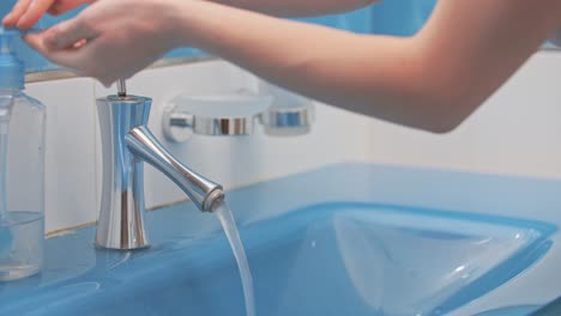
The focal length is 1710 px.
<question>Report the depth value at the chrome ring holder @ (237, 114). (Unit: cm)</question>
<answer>200 cm</answer>
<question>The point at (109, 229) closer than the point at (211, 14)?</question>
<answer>nope</answer>
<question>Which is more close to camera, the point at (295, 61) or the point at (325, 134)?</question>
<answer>the point at (295, 61)</answer>
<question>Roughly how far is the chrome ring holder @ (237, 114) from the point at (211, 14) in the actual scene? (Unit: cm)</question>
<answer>46 cm</answer>
